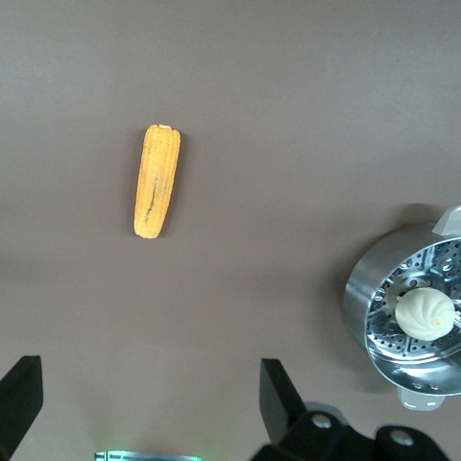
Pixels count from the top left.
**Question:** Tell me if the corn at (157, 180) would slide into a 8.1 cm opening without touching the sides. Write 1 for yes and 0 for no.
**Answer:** 1

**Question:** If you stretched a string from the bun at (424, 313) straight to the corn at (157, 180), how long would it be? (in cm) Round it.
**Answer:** A string stretched from the bun at (424, 313) to the corn at (157, 180) would measure 43 cm.

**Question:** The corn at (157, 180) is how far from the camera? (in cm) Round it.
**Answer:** The range from the camera to the corn at (157, 180) is 49 cm.

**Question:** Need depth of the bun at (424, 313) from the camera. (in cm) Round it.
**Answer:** The estimated depth of the bun at (424, 313) from the camera is 53 cm.

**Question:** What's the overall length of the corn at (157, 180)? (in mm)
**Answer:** The estimate for the length of the corn at (157, 180) is 152 mm.

